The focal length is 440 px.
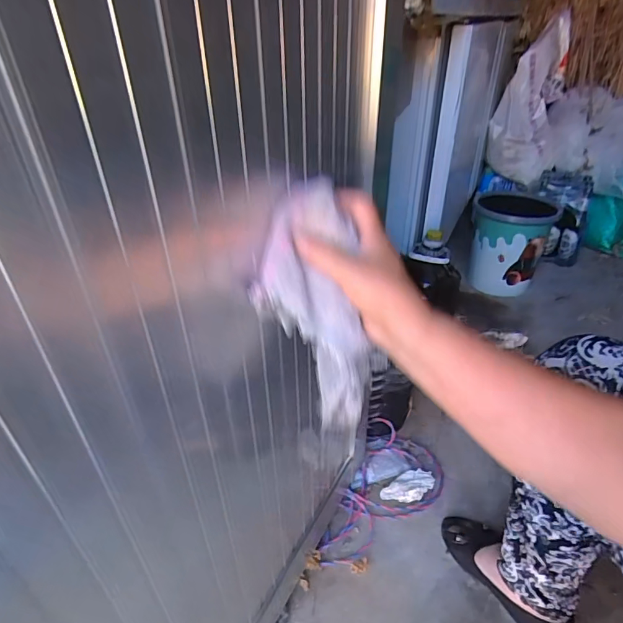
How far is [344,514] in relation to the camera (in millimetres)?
771

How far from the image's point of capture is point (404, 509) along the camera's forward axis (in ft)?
2.551

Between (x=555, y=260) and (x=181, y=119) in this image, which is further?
(x=555, y=260)

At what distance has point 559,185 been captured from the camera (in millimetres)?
1485

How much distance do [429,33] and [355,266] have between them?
0.757 metres

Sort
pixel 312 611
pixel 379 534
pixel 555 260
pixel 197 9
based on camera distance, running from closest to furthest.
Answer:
pixel 197 9
pixel 312 611
pixel 379 534
pixel 555 260

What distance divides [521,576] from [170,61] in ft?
2.244

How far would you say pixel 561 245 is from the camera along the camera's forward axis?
1.514m

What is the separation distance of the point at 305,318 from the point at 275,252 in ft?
0.187

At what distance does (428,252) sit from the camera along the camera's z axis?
1038mm

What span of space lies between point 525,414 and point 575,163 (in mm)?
1548

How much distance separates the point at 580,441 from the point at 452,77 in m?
0.950

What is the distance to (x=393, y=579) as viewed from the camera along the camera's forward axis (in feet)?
2.224

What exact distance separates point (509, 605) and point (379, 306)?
0.549m

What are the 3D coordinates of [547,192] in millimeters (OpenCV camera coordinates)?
(767, -383, 1448)

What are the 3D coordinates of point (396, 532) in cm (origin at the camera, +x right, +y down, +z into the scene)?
(14.9, 38.5, 74.4)

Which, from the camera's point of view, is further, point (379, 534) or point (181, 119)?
point (379, 534)

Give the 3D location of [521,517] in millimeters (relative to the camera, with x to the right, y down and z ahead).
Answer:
(269, 264, 543)

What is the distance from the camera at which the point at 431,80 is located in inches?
42.16

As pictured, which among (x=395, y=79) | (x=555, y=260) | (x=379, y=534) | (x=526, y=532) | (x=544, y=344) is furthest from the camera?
(x=555, y=260)

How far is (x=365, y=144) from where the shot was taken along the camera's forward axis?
1.673ft

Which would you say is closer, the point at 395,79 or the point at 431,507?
the point at 431,507

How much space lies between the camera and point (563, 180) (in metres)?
1.510
